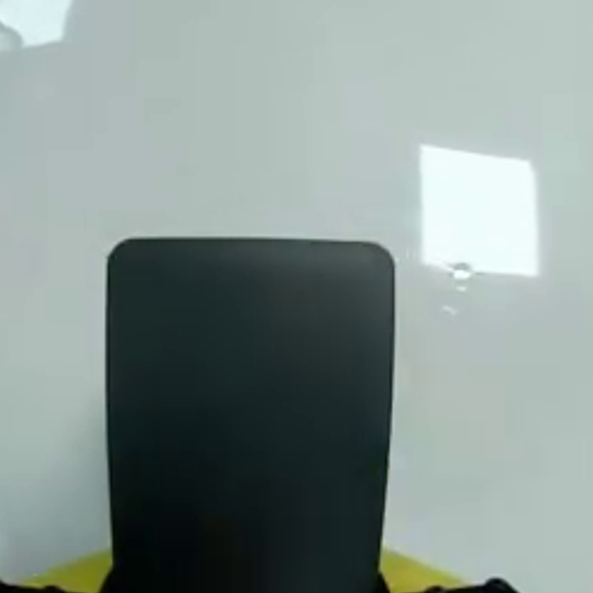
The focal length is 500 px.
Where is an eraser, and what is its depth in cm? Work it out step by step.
Pixel: (247, 484)
Opposite edges: (111, 504), (383, 504)
Apparent span = 383 - 111 = 272 px
True span: about 4.7 cm
Depth = focal length * true span / apparent span = 500 * 4.7 / 272 = 8.6 cm
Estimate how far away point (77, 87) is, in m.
0.198
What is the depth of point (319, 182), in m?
0.183
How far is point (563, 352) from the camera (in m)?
0.168
